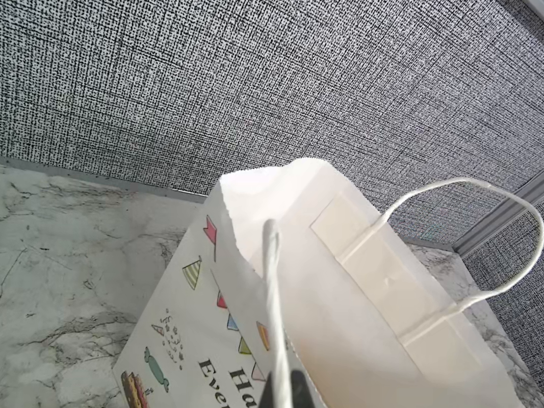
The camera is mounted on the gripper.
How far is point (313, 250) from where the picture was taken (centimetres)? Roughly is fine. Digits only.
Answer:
26
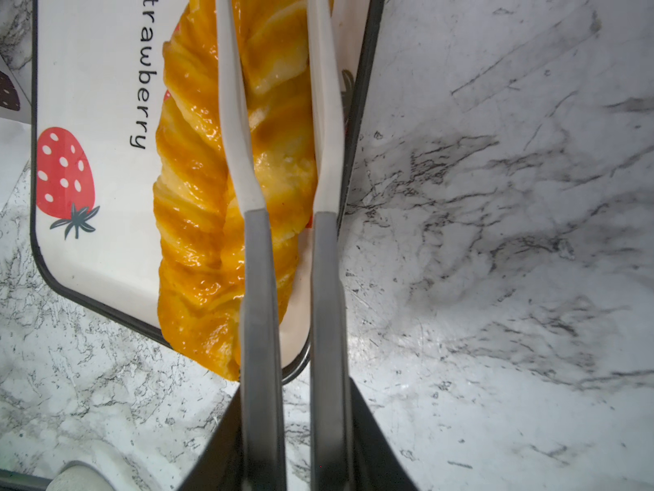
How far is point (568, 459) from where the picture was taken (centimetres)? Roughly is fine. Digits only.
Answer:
15
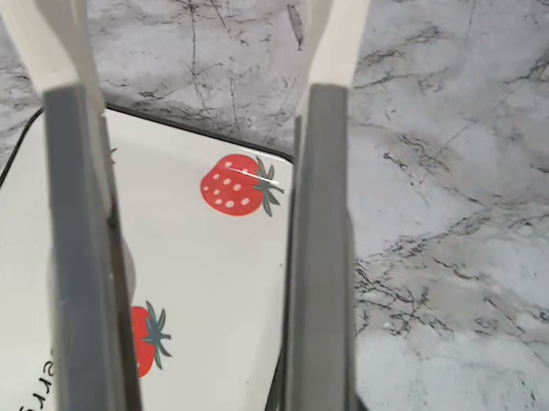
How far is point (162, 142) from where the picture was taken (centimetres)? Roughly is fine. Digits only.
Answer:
40
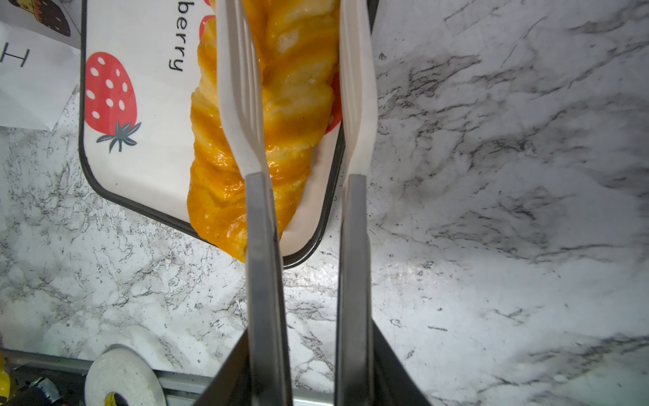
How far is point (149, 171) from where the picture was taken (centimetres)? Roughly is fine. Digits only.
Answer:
22
